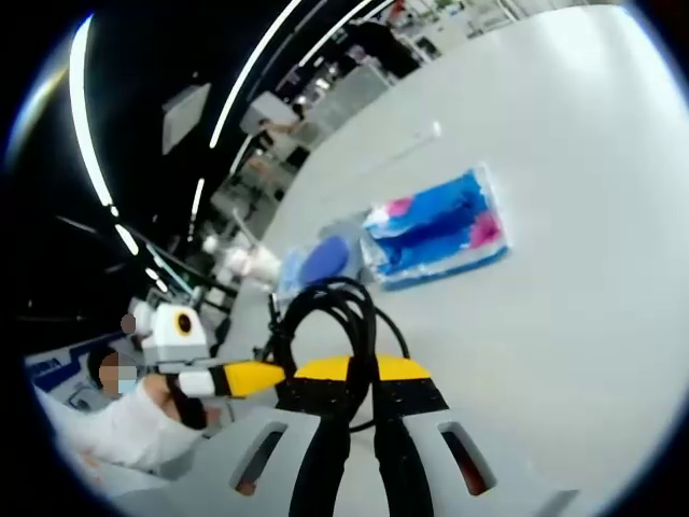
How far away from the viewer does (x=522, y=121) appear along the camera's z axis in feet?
0.592

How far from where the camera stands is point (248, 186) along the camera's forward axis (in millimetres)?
4386

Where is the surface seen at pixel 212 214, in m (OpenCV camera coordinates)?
(-3.181, -0.828, 4.281)

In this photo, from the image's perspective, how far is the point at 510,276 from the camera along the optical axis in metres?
0.135

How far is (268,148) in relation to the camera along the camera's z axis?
3.067 meters

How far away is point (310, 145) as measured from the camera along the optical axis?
2.875m

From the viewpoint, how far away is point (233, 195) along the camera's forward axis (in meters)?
4.355

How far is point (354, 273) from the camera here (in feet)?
0.858

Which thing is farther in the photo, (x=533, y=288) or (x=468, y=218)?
(x=468, y=218)

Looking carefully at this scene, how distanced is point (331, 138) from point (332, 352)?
95.0 centimetres

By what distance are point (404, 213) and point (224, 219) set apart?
5183mm

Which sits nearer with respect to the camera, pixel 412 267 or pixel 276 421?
pixel 276 421

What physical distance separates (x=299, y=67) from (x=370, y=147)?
336.9cm

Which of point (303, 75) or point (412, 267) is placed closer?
point (412, 267)

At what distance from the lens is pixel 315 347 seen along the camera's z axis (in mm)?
256

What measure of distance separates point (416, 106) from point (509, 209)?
1.298ft

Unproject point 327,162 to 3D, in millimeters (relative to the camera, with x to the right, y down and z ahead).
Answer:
(-94, -296, 706)
